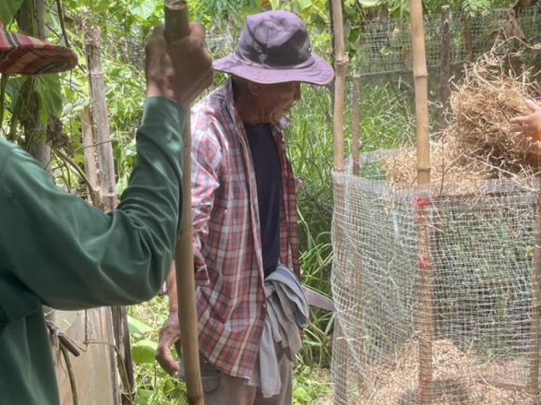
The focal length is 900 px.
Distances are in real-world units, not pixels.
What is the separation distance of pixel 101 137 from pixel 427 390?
1.75 metres

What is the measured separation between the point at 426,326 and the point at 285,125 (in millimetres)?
1069

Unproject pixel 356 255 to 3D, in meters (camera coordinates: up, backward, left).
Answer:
(-0.26, -4.49, -0.43)

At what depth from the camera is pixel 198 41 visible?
5.68ft

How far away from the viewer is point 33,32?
7.40ft

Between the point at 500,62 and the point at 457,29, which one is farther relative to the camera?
the point at 457,29

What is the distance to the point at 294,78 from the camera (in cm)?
310

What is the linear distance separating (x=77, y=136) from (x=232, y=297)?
2054 mm

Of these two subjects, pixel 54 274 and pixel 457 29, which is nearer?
pixel 54 274

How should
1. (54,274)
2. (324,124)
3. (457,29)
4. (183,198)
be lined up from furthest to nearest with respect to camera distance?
1. (324,124)
2. (457,29)
3. (183,198)
4. (54,274)

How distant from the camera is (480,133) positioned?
4.02 m

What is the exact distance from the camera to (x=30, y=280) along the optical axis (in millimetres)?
1447

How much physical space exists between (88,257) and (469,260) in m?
2.88

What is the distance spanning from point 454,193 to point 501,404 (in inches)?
42.1

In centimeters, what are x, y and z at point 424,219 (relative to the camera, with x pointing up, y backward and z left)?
(-7, -382, -66)

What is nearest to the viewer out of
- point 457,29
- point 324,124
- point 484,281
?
point 484,281

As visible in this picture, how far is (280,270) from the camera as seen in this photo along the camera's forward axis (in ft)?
11.0

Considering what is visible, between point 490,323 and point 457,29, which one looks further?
point 457,29

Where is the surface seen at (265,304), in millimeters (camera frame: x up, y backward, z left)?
(-367, -3254, 15)

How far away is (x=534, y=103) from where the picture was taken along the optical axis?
3768mm

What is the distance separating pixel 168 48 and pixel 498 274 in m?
2.78

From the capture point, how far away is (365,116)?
6.24 metres

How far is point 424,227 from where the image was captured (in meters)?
3.84
